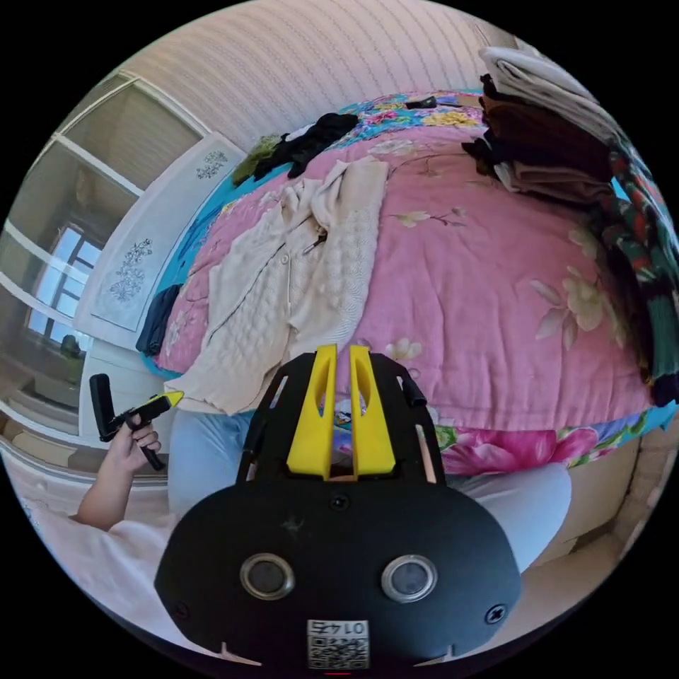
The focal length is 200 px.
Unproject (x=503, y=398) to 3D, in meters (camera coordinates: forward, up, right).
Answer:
(0.168, -0.057, 0.181)

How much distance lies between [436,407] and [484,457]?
9.7 cm

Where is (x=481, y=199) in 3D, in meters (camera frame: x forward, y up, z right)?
(0.233, 0.254, 0.248)

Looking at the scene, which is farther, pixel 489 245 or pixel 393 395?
pixel 489 245

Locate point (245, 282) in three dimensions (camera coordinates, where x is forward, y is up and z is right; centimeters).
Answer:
(40.8, 14.3, -21.0)

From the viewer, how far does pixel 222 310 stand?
0.403 metres

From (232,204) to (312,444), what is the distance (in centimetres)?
114.7

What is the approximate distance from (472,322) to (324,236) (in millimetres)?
294

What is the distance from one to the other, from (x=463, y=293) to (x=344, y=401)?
0.676 feet

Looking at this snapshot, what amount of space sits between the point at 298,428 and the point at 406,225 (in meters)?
0.329

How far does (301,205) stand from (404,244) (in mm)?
301

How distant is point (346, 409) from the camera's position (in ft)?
0.855

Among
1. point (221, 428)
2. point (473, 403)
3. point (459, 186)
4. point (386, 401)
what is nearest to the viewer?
point (386, 401)

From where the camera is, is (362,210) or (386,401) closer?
(386,401)

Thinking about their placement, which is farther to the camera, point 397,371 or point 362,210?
point 362,210

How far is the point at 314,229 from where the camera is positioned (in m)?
0.366

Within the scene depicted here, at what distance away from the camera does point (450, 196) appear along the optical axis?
261 mm

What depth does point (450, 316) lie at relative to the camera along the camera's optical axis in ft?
0.703

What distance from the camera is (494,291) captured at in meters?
0.195

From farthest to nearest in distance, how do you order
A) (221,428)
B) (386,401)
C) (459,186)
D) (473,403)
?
(221,428) > (459,186) > (473,403) > (386,401)

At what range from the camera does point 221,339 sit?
37.3 cm

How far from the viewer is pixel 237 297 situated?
0.401m

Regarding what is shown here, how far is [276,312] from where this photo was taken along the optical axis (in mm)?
328
